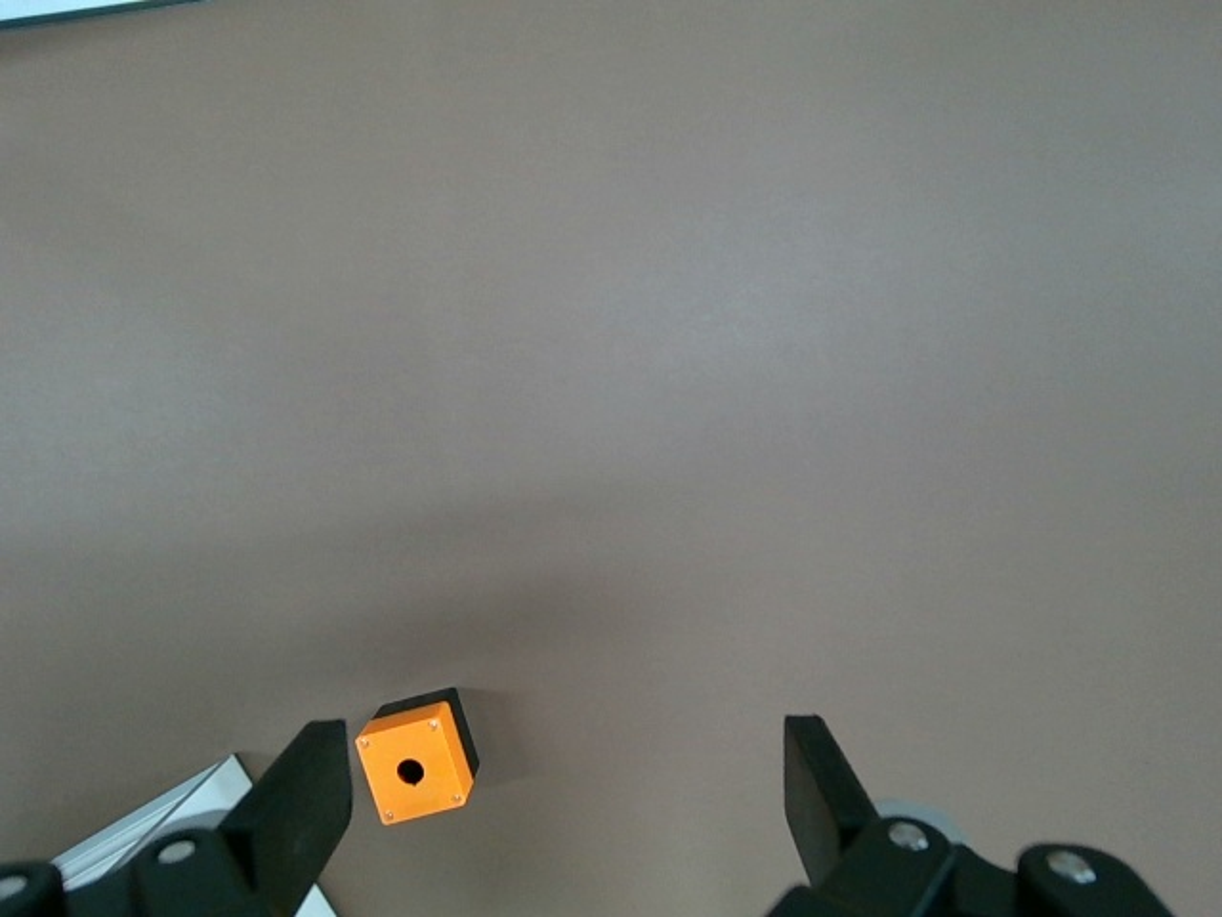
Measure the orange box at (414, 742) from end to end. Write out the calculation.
Actual size: about 9.3 cm
Edges: (404, 701), (432, 813)
Apparent size = sqrt((432 - 404)^2 + (813 - 701)^2) = 115 px
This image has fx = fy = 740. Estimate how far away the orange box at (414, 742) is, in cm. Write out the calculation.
Distance = focal length * actual size / apparent size = 740 * 9.3 / 115 = 59.8 cm
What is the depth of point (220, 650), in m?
0.649
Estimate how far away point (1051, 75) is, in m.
0.584
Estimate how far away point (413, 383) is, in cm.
62.2
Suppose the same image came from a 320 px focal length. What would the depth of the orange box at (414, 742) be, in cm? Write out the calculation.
Distance = focal length * actual size / apparent size = 320 * 9.3 / 115 = 25.9 cm
